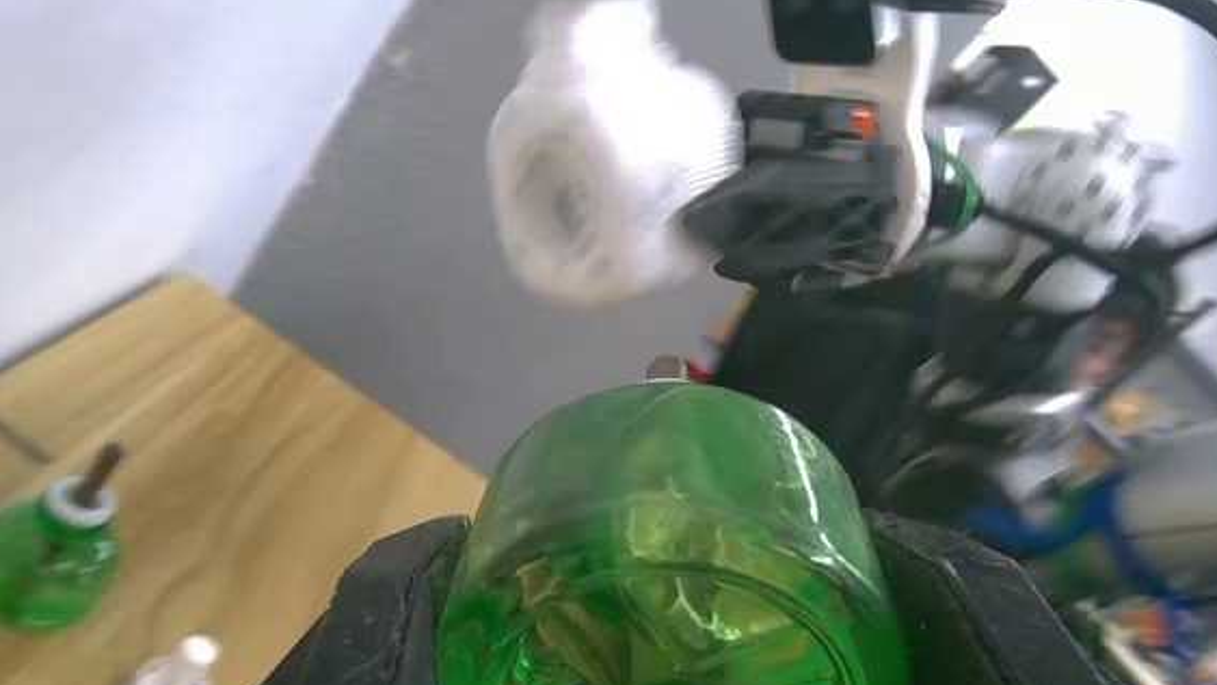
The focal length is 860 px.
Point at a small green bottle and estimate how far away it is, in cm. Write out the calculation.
Location: (46, 560)
Opposite edges: (32, 501), (94, 603)
Apparent span = sqrt((94 - 32)^2 + (603 - 501)^2) = 119 px
Real span ≈ 4.4 cm
Distance = focal length * real span / apparent span = 860 * 4.4 / 119 = 31.8 cm
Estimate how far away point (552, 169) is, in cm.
21.4
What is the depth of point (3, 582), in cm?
30.2
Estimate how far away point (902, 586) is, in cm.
8.1
